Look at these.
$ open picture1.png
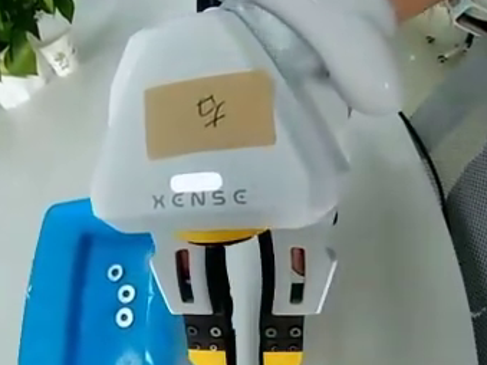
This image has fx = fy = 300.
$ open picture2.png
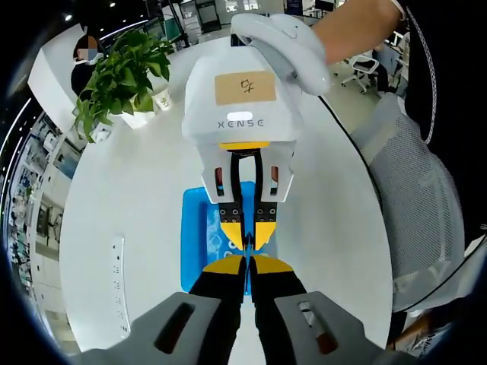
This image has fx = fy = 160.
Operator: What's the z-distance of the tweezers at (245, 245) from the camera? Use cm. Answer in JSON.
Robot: {"estimate_cm": 16.9}
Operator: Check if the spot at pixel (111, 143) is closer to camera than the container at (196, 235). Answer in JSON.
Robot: {"estimate": false}
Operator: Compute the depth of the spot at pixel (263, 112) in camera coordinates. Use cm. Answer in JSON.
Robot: {"estimate_cm": 6.1}
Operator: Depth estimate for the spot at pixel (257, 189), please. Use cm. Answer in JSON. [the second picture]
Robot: {"estimate_cm": 15.1}
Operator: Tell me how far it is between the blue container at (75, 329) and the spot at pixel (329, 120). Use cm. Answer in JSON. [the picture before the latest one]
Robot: {"estimate_cm": 26.0}
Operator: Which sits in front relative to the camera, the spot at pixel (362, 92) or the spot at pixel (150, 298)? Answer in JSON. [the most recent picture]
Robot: {"estimate": "spot at pixel (150, 298)"}
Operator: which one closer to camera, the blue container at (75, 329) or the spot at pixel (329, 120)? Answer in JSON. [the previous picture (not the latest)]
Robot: {"estimate": "spot at pixel (329, 120)"}
